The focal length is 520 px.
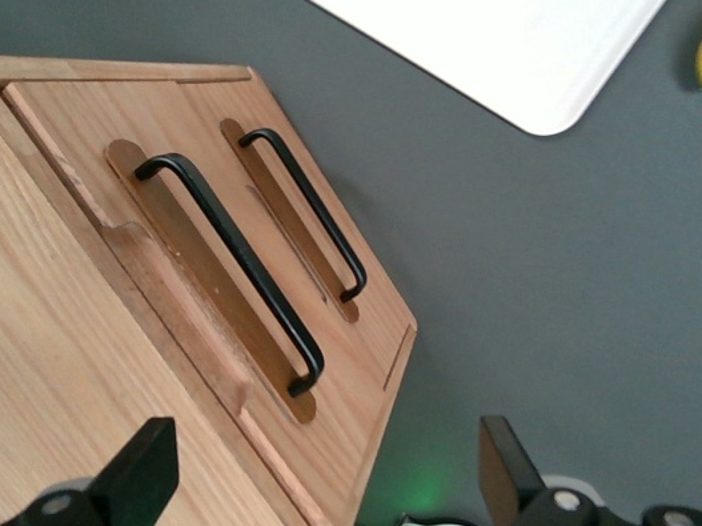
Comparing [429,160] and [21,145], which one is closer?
[21,145]

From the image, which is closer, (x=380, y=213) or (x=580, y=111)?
(x=580, y=111)

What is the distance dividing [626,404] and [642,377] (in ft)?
0.124

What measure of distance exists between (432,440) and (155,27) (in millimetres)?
585

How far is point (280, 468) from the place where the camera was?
0.298 m

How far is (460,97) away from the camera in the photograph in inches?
19.40

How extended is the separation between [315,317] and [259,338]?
0.287ft

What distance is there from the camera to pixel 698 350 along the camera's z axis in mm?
517

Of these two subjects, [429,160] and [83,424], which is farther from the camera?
[429,160]

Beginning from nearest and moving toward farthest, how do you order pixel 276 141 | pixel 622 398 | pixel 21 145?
pixel 21 145 < pixel 276 141 < pixel 622 398

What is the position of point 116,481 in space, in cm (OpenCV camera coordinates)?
(-5.0, 4.7, 11.0)

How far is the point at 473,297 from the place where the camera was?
565mm

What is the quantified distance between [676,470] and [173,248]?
59.2cm

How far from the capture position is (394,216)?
1.826ft

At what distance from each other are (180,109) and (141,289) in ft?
0.547

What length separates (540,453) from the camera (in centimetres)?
61.3

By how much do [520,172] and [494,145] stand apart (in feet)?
0.119

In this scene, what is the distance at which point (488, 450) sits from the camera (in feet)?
0.416

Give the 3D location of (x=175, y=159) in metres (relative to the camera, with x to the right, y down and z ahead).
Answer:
(-0.100, -0.059, 0.291)

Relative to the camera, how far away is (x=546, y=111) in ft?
1.553

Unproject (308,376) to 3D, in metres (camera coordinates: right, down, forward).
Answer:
(-0.027, 0.071, 0.325)

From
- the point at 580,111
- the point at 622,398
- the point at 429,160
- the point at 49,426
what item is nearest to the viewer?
the point at 49,426

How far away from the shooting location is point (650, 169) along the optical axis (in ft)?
1.539
